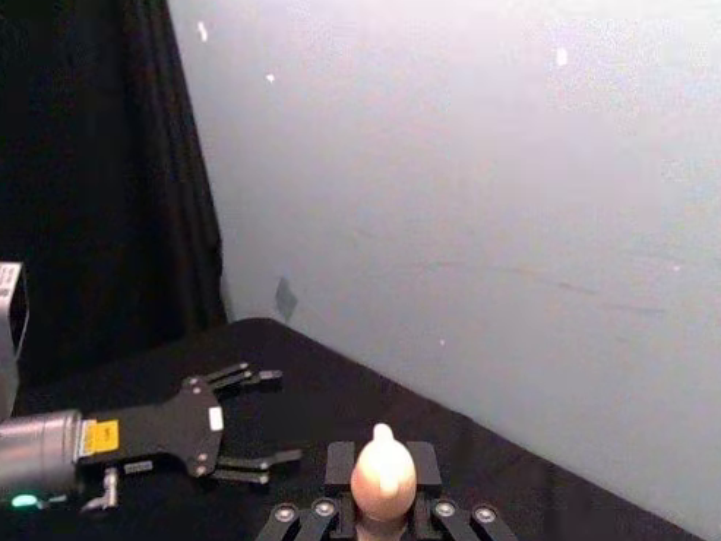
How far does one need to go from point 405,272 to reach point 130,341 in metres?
0.599

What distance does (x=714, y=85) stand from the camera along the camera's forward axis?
36.1cm

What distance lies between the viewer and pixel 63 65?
0.878 m

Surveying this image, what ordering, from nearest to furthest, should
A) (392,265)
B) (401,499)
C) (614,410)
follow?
(401,499) < (614,410) < (392,265)

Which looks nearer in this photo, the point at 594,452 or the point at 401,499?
the point at 401,499

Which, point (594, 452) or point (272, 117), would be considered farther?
point (272, 117)

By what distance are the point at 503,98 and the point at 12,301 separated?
1.283ft

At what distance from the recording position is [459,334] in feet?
1.985

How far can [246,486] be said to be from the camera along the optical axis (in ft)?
1.263

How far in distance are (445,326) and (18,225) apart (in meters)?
0.682

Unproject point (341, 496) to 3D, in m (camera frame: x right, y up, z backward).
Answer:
(-0.005, -0.056, -0.141)

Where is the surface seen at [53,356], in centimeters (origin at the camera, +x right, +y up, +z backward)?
(-50.8, -14.2, -93.9)

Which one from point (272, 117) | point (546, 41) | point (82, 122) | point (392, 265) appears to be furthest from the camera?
point (82, 122)

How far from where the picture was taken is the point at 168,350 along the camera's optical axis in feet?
2.847

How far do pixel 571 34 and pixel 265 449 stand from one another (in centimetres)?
47.7

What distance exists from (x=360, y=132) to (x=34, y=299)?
0.616 metres

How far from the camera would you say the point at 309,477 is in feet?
1.802

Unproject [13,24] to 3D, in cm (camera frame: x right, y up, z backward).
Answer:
(-50.6, 36.0, -83.1)

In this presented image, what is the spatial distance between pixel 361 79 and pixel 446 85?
123mm

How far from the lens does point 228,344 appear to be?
2.853ft

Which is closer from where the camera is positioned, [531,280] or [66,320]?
[531,280]

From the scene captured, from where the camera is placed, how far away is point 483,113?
506 mm

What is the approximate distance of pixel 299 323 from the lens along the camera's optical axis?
2.882 ft
